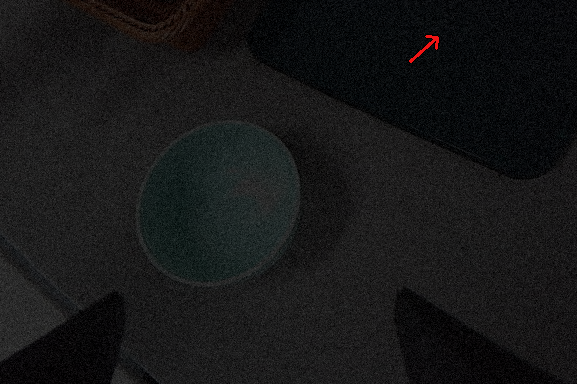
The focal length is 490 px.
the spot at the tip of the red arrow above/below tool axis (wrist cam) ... up: 43 mm
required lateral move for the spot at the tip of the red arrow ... right
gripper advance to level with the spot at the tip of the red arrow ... 296 mm
